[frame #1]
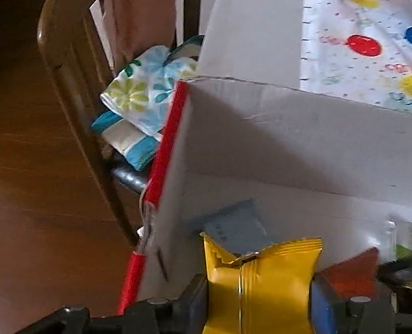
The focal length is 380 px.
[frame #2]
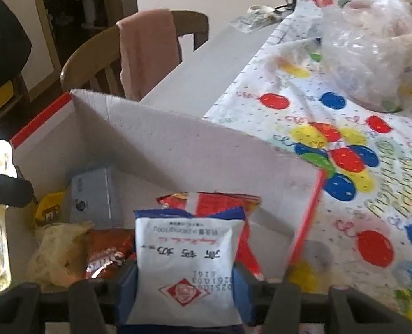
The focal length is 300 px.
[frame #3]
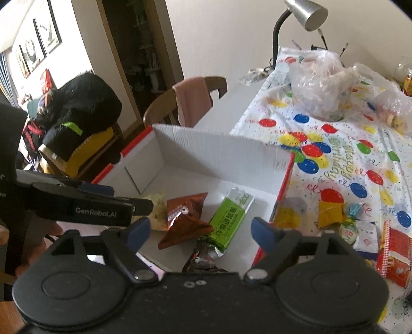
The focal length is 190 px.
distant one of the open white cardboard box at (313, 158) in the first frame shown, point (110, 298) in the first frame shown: point (110, 298) in the first frame shown
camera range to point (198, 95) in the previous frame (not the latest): 0.490 metres
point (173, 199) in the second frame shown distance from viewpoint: 0.276 metres
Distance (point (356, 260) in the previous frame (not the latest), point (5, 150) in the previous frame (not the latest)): 0.343 metres
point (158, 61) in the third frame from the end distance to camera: 0.682 metres
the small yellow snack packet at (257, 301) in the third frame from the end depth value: 0.130 metres
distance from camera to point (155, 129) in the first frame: 0.622 metres
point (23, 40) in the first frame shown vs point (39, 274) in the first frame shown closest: point (39, 274) in the first frame shown
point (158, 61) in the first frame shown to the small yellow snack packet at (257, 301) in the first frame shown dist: 0.613 metres
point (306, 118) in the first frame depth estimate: 0.256 metres
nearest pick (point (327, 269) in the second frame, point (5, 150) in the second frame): point (5, 150) in the second frame
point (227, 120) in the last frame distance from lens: 0.536 metres
